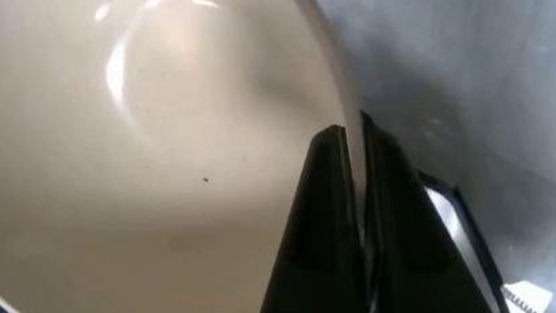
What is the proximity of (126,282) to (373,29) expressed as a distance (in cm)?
60.8

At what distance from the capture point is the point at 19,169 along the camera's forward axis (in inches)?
7.13

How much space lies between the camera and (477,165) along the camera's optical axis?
0.648m

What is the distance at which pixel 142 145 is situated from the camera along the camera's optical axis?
190 millimetres

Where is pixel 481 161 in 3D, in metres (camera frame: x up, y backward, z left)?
(-0.007, -0.646, -0.312)

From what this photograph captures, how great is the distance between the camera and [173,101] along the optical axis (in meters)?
0.183

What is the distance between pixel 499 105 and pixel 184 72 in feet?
1.910

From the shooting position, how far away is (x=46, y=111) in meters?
0.184

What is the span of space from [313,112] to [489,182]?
0.587m

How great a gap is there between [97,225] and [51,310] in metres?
0.035

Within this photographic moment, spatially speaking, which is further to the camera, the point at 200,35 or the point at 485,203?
the point at 485,203

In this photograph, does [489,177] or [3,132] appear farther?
[489,177]

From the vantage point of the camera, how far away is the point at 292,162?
16.4 cm

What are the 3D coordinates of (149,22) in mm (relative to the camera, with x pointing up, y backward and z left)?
(52, -173, 49)

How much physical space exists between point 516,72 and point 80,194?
62.1 cm

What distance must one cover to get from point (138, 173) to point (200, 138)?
1.23 inches

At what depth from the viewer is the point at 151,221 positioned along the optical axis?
184 millimetres

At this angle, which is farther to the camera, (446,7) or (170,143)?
(446,7)

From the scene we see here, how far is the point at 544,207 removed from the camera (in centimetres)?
61.7

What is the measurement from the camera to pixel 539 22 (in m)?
0.592

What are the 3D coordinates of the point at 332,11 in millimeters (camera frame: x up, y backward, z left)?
(238, -711, -91)
